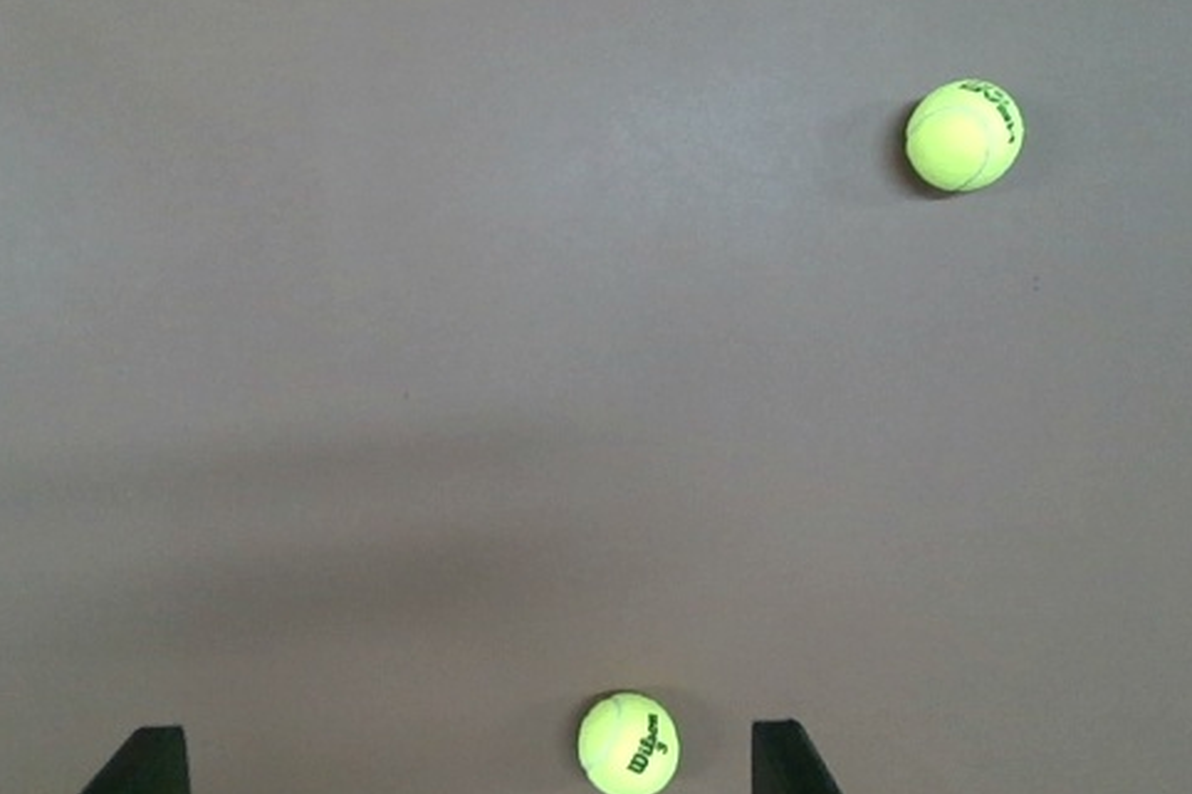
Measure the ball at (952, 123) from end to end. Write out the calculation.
Real size ≈ 6.6 cm
Endpoints: (926, 97), (1003, 174)
Size in the image = √((1003 − 926)² + (174 − 97)²) = 109 px
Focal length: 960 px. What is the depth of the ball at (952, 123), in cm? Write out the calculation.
Distance = focal length × real size / size in the image = 960 × 6.6 / 109 = 58.1 cm
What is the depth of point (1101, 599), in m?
0.662
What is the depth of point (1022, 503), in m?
0.655
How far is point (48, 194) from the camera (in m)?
0.649
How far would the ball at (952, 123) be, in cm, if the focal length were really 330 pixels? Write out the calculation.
Distance = focal length × real size / size in the image = 330 × 6.6 / 109 = 20.0 cm
